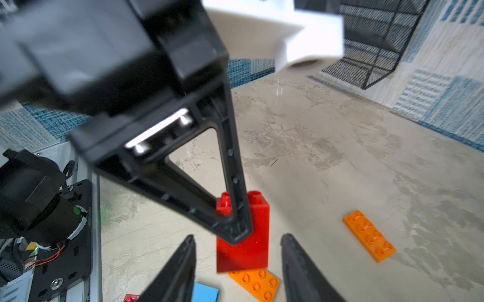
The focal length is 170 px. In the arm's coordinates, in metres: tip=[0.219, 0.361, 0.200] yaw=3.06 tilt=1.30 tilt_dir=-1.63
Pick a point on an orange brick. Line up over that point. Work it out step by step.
Orange brick: at (380, 249)
Where the gripper would land: (240, 246)
Offset right in the picture ≈ 0.191 m
Offset up in the picture ≈ 0.057 m
Picture right, in the arm's axes = (cos(yaw), sin(yaw)) = (cos(3.06), sin(3.06)) = (-0.997, 0.082)
Picture up, in the arm's axes = (-sin(yaw), cos(yaw)) = (-0.082, -0.997)
Move = offset right * picture right + offset up * picture up = 0.191 * (-0.997, 0.082) + 0.057 * (-0.082, -0.997) = (-0.195, -0.041) m
New position = tip + move = (0.219, 0.361) + (-0.195, -0.041) = (0.024, 0.320) m
Distance to move = sqrt((-0.195)^2 + (-0.041)^2) = 0.199 m
Lined up already (within 0.02 m)? 0.199 >= 0.02, so no
